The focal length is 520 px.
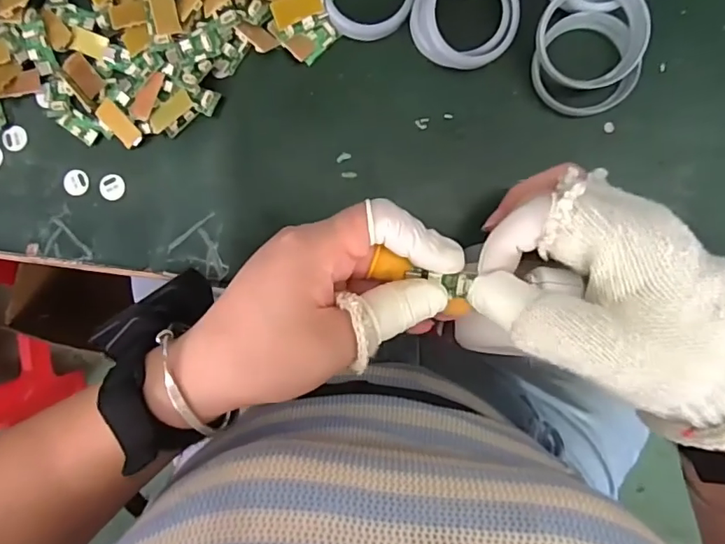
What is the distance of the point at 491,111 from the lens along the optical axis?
33.0 cm

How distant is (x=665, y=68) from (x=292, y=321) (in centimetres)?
27.9

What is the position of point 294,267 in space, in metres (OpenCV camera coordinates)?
(-0.030, -0.002, 0.225)

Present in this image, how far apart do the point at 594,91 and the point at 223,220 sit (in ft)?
0.78

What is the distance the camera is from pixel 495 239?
24.5 centimetres

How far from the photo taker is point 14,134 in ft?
1.09

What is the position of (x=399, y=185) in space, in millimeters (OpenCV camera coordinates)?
(22, -54, 331)

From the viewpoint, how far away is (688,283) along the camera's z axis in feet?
0.71

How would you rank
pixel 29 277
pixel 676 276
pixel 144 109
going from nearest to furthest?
1. pixel 676 276
2. pixel 144 109
3. pixel 29 277

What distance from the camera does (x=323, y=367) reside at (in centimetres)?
22.5

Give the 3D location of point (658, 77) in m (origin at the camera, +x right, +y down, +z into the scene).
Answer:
(0.177, -0.118, 0.335)

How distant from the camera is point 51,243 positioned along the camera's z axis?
33.4 cm

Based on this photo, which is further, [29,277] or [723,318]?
[29,277]

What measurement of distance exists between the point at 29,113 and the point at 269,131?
0.17 metres

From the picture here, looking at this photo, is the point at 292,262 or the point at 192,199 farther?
the point at 192,199

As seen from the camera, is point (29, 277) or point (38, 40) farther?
point (29, 277)

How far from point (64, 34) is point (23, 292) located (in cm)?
67.8

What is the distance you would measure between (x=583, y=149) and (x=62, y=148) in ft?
1.09

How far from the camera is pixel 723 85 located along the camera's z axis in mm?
338

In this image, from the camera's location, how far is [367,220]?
9.07 inches

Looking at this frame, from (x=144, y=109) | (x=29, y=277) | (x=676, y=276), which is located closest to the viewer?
(x=676, y=276)

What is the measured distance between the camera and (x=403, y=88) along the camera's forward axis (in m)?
0.33

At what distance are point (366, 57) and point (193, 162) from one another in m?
0.13
